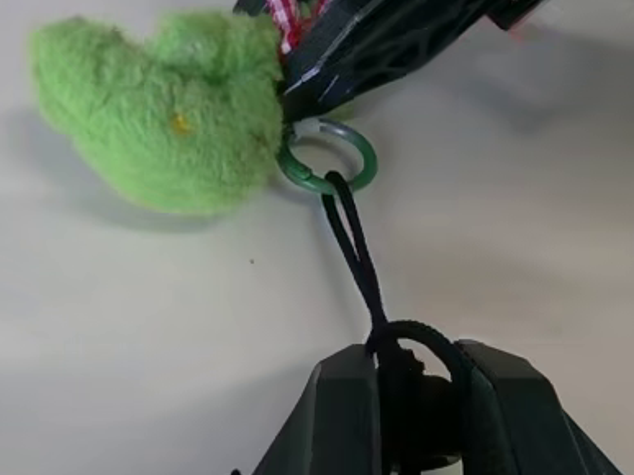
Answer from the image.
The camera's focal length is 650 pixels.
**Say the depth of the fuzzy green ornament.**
0.115 m

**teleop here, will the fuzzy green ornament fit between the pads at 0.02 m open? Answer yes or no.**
no

